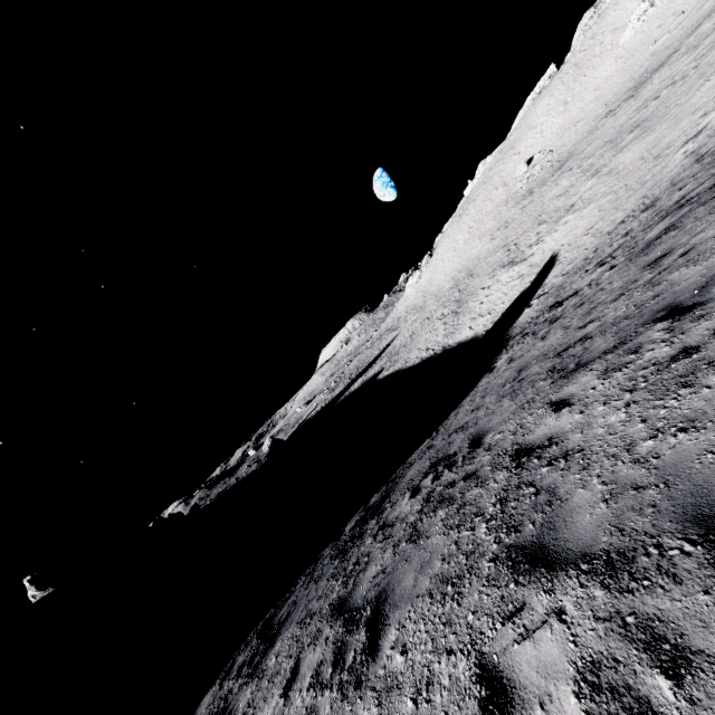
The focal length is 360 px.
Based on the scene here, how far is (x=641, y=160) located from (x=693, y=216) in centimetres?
2155

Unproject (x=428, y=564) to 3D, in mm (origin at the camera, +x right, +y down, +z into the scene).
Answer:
(954, 2787, 4809)

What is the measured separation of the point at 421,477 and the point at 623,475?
6.15 meters

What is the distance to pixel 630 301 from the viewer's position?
7191 mm

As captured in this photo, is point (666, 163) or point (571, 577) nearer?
point (571, 577)

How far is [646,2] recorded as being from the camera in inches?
1783

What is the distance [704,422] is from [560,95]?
76487 mm

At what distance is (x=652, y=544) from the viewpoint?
247cm

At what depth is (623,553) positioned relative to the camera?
259 cm

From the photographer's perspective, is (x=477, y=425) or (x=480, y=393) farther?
(x=480, y=393)

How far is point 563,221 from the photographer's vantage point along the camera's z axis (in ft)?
105

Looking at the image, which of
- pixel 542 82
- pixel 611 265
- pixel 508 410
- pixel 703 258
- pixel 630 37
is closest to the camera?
pixel 703 258

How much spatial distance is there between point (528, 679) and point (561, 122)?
71569 millimetres

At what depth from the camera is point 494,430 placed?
23.9 ft

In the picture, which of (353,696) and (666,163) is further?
(666,163)

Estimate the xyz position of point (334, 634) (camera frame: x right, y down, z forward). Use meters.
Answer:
(-0.34, 4.14, 5.35)

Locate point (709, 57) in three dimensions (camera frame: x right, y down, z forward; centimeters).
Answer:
(2366, -2014, 2400)

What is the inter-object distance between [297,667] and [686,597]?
219 inches

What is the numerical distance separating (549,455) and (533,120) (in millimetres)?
78371

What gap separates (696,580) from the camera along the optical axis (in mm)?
2086

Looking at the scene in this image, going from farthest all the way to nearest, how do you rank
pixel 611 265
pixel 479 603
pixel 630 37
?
1. pixel 630 37
2. pixel 611 265
3. pixel 479 603

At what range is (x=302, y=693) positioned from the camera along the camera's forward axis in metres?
4.76

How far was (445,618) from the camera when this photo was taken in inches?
142
